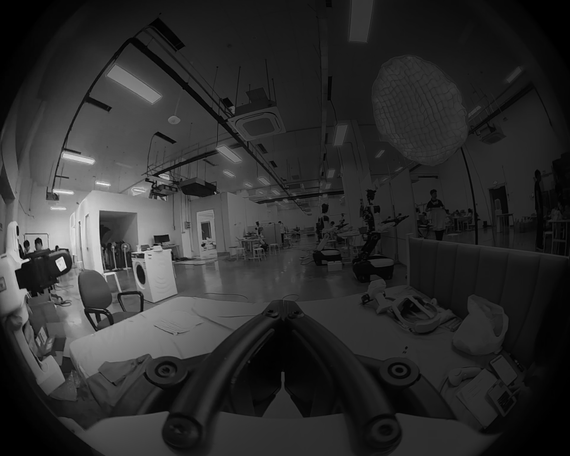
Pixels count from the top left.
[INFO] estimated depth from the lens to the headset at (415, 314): 0.59 metres
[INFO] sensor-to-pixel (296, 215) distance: 8.06 metres
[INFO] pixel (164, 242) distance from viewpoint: 6.51 metres
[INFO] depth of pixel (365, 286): 2.34 metres
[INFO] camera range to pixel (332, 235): 4.32 metres
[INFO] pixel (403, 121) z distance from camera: 0.91 metres
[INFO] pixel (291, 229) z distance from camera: 8.02 metres
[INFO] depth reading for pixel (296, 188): 8.41 metres
